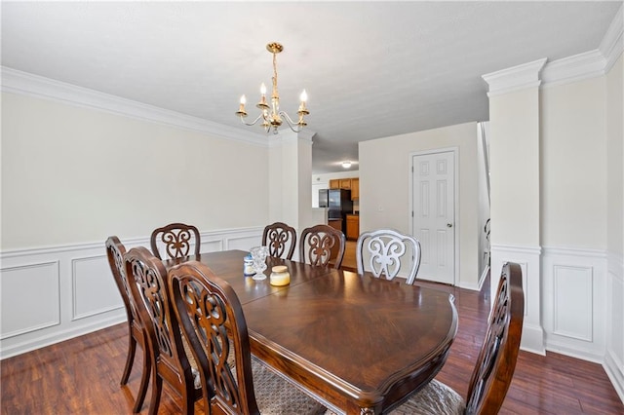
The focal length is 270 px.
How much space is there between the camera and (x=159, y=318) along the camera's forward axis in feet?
4.10

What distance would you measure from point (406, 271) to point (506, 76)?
2927 millimetres

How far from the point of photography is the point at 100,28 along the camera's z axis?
166 cm

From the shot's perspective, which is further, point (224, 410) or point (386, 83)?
point (386, 83)

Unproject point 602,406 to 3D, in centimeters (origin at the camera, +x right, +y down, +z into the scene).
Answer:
(171, 118, 162)

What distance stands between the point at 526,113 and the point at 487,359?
217 cm

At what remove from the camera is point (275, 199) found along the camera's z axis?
4.40 m

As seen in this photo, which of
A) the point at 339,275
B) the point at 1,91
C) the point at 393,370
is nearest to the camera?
the point at 393,370

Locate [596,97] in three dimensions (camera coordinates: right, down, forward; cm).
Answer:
(215, -83, 208)

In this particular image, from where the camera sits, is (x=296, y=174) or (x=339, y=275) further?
(x=296, y=174)

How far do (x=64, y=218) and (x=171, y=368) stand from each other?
2.11 metres

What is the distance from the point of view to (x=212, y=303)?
901 millimetres

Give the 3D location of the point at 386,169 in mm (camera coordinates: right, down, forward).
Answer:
(1211, -625, 4457)

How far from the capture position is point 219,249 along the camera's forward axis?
3.75 meters

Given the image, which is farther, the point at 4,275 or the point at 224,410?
the point at 4,275

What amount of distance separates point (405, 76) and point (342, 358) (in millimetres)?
2239

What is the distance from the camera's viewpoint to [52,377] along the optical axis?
1.93 metres

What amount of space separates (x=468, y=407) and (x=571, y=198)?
2.03 m

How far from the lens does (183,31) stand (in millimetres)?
1694

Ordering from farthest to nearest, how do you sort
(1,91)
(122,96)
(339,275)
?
(122,96), (1,91), (339,275)

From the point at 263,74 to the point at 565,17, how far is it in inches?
77.6

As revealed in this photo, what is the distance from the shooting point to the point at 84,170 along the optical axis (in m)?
2.62

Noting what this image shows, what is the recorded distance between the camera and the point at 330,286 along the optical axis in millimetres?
1579
